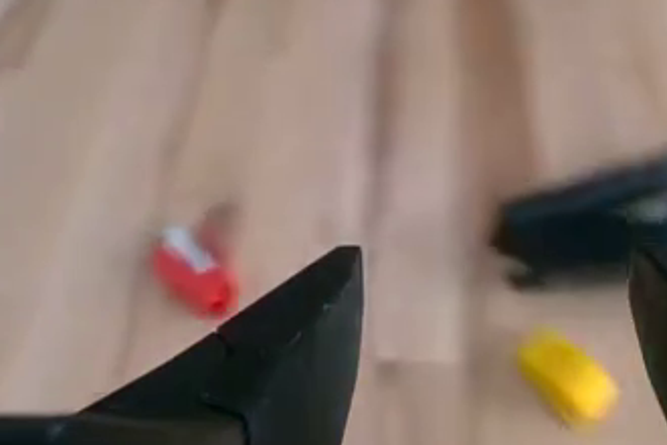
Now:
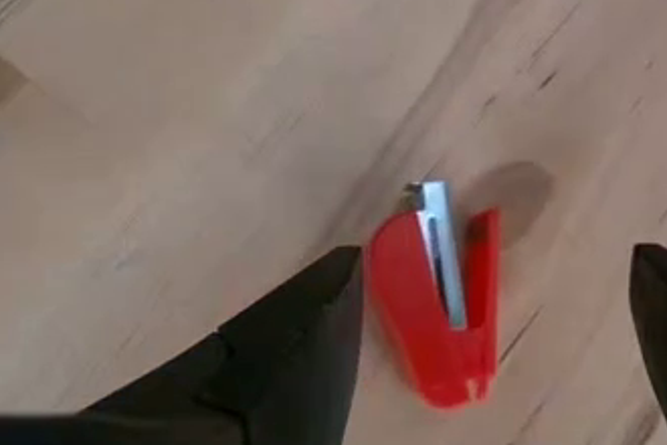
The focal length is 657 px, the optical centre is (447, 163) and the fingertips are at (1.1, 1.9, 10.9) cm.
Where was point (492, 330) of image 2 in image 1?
[229, 278]
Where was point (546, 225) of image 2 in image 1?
[240, 224]
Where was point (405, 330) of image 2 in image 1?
[177, 289]
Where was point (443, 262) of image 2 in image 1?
[189, 258]
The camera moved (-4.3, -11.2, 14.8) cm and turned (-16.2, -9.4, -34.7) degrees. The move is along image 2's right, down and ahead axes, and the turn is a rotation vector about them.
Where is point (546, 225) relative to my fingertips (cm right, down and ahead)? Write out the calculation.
Match in image 1: (240, 224)
Lens distortion: small
Without the rotation = (240, 224) rotated by (16.2, 9.4, 34.7) degrees = (400, -50)
Shift in y = -50 - 225 = -275 px
Pixels from centre = -50 - 163 = -213 px
Depth = (focal length * move down - pixels from centre * move ahead) / shift = (657 * (-11.2) - (-213) * 14.8) / (-275) = (-7358.4 - (-3152.4)) / (-275) = -4206 / (-275) = 15.3 cm
Right of the camera = (x - centre x) * depth / focal length = (546 - 447) * 15.3 / 657 = 2.3 cm
Down from the camera = (y - centre y) * depth / focal length = (225 - 163) * 15.3 / 657 = 1.4 cm
From the fingertips = (right, down, depth) - fingertips = (2.3, 1.4, 15.3) - (1.1, 1.9, 10.9) = (1.2, -0.5, 4.4) cm
Is that point where the fingertips would close? no
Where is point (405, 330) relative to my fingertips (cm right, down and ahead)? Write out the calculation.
Match in image 1: (177, 289)
Lens distortion: small
Without the rotation = (177, 289) rotated by (16.2, 9.4, 34.7) degrees = (319, -28)
Shift in y = -28 - 330 = -358 px
Pixels from centre = -28 - 163 = -191 px
Depth = (focal length * move down - pixels from centre * move ahead) / shift = (657 * (-11.2) - (-191) * 14.8) / (-358) = (-7358.4 - (-2826.8)) / (-358) = -4531.6 / (-358) = 12.7 cm
Right of the camera = (x - centre x) * depth / focal length = (405 - 447) * 12.7 / 657 = -0.8 cm
Down from the camera = (y - centre y) * depth / focal length = (330 - 163) * 12.7 / 657 = 3.2 cm
From the fingertips = (right, down, depth) - fingertips = (-0.8, 3.2, 12.7) - (1.1, 1.9, 10.9) = (-1.9, 1.3, 1.8) cm
Is that point where the fingertips would close? no
